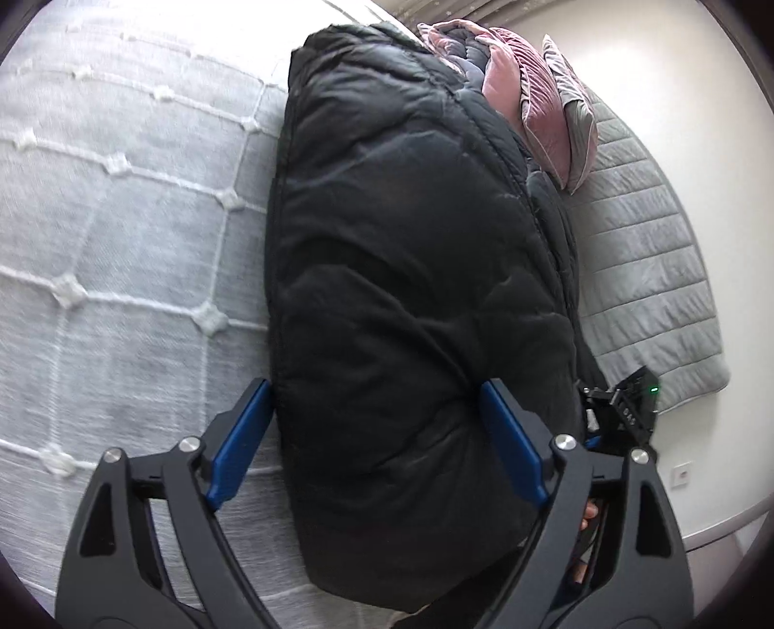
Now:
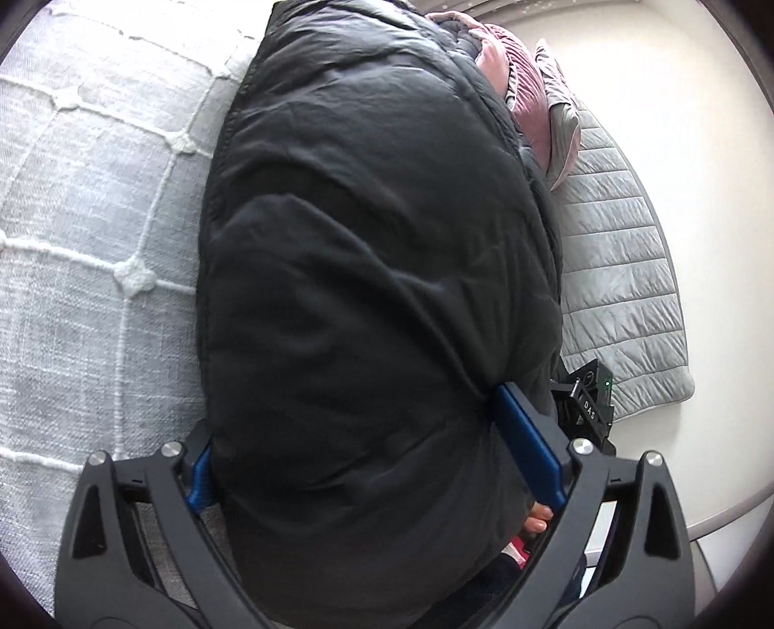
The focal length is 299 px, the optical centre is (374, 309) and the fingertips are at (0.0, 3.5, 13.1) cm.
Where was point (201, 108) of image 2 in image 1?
[242, 163]
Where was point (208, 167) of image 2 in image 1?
[259, 222]
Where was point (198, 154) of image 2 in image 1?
[247, 209]
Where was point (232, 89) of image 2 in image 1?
[267, 142]
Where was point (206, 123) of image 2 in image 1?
[249, 177]
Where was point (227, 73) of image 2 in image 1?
[258, 126]
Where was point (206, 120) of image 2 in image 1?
[248, 174]
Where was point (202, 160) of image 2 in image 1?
[251, 214]
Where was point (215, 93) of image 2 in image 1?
[251, 148]
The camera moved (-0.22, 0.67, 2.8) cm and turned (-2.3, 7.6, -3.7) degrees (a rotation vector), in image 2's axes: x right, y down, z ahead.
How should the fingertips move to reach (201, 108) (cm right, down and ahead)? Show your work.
In image 1: (242, 163)
Lens distortion: too large to triangulate
Depth by eye ≈ 11.2 cm
Right of the camera ≈ -9.2 cm
Down from the camera ≈ -10.7 cm
From the fingertips = (right, down, depth) − fingertips = (-9.2, -10.7, 11.2) − (0.0, 3.5, 13.1) = (-9.2, -14.2, -1.9) cm
If I closed now, would that point be between the fingertips? no
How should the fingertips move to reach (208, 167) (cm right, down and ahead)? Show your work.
In image 1: (259, 222)
Lens distortion: too large to triangulate
Depth by eye ≈ 11.5 cm
Right of the camera ≈ -8.0 cm
Down from the camera ≈ -6.8 cm
From the fingertips = (right, down, depth) − fingertips = (-8.0, -6.8, 11.5) − (0.0, 3.5, 13.1) = (-8.0, -10.3, -1.6) cm
If I closed now, would that point be between the fingertips? no
